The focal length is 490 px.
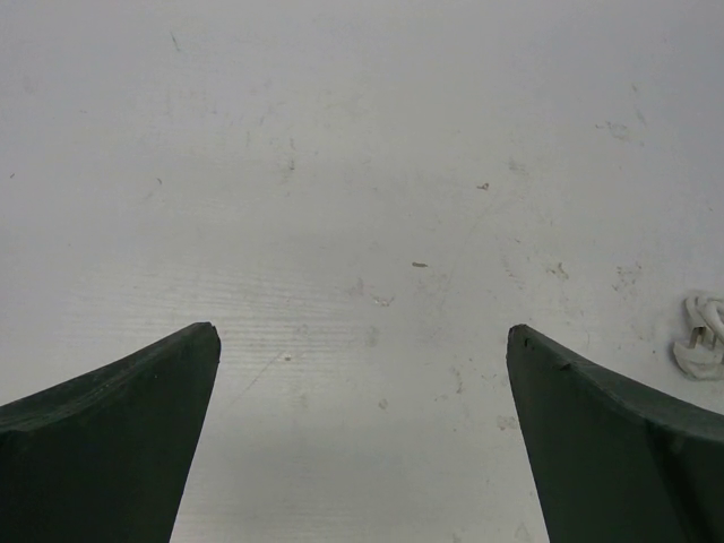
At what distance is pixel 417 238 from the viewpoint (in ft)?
1.285

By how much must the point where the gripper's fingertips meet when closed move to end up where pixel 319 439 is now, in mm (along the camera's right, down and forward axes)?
(-29, 99, 193)

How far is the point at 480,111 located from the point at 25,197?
35.9cm

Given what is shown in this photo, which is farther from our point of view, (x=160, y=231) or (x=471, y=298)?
(x=471, y=298)

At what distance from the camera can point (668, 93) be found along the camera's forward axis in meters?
0.482

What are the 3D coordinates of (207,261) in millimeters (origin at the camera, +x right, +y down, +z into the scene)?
(-110, -7, 355)

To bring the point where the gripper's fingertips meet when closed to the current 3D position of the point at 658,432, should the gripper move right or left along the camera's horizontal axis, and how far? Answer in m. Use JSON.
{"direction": "right", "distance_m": 0.043}

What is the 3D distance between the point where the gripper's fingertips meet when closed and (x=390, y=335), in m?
0.223

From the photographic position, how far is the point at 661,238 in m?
0.441

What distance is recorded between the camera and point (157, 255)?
349 mm

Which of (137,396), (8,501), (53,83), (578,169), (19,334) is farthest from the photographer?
(578,169)

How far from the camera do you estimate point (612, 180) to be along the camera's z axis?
1.456ft

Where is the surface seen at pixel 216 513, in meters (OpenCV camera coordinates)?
(-0.095, 0.158, 0.320)

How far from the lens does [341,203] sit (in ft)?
1.263

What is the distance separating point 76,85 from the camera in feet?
1.194

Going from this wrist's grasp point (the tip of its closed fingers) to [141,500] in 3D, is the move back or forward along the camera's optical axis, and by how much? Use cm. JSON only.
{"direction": "back", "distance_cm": 4.6}

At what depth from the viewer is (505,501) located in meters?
0.358

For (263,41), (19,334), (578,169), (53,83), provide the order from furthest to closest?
(578,169) → (263,41) → (53,83) → (19,334)

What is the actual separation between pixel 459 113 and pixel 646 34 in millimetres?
245

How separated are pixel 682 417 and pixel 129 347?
331 mm

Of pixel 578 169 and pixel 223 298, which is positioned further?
pixel 578 169

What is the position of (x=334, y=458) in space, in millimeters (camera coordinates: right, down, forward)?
(-19, 131, 342)

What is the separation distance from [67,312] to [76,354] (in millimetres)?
29

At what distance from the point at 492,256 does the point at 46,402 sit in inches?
14.02

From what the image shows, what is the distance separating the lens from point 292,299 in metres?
0.361

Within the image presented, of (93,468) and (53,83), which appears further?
(53,83)

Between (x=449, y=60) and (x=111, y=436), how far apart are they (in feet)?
1.402
